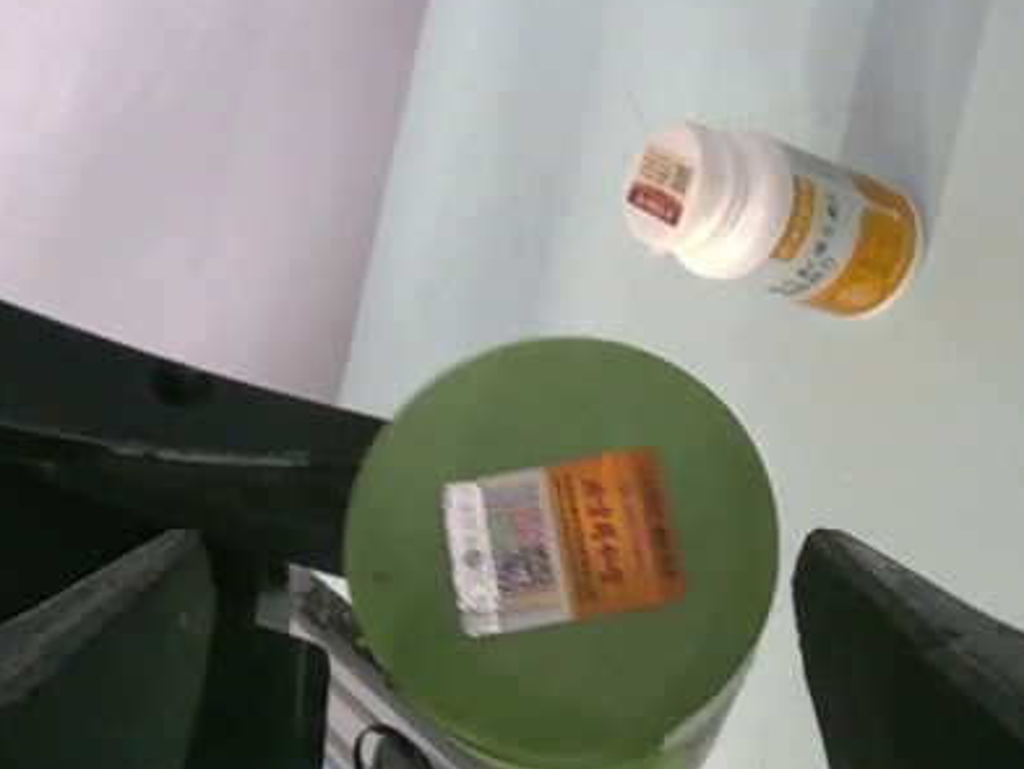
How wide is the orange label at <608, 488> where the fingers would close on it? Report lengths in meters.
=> Around 0.012 m across.
